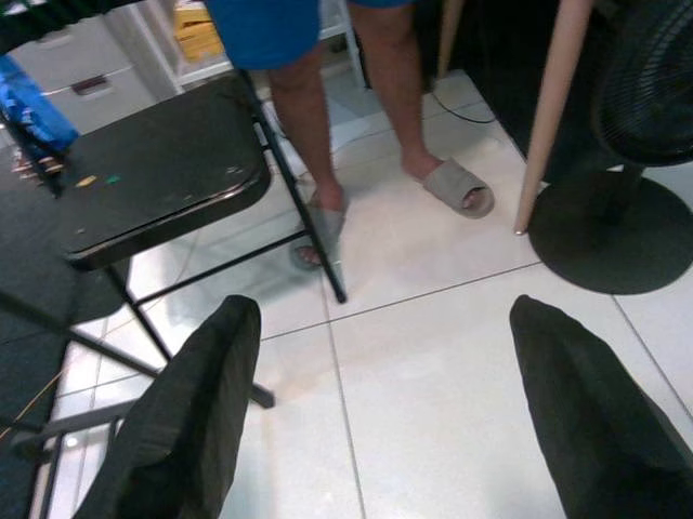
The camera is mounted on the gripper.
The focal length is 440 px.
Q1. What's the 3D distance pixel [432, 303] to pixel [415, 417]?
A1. 9.5 inches

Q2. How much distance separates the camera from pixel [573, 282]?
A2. 34.0 inches

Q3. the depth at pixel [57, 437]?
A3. 29.8 inches

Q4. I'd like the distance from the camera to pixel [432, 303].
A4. 36.4 inches

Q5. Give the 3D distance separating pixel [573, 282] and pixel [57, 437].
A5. 39.7 inches

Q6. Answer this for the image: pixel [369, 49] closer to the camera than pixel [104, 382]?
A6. Yes

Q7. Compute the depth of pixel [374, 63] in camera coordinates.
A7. 32.5 inches

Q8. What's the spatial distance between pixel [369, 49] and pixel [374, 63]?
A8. 1.2 inches

